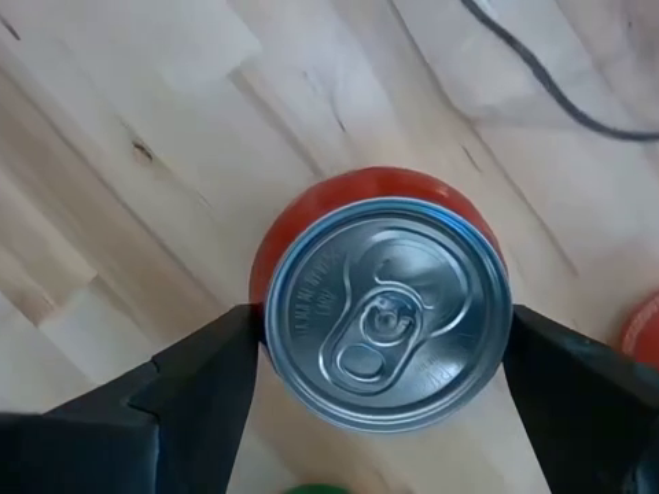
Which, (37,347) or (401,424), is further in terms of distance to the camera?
(37,347)

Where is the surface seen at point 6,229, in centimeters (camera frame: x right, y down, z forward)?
(-15.2, -0.8, 21.0)

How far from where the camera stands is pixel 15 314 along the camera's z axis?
21.9 cm

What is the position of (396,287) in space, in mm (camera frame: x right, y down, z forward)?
(14, 9, 94)

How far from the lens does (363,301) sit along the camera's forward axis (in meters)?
0.095

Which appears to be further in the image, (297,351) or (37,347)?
(37,347)

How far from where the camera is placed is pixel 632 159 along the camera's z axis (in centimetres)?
20.7

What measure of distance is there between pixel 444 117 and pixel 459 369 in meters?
0.137

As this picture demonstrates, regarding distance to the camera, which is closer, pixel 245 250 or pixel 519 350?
pixel 519 350

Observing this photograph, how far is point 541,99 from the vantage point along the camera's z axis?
0.201 m

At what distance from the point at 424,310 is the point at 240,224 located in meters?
0.134

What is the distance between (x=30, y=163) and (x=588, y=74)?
0.841 feet

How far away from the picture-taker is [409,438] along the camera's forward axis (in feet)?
0.776

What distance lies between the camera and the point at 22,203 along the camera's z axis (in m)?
0.207

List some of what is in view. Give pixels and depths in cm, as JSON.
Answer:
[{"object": "red can", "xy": [383, 316], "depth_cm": 9.5}]

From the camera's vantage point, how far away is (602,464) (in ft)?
0.230

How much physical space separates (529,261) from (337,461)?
145 mm

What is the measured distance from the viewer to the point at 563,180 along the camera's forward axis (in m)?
0.209
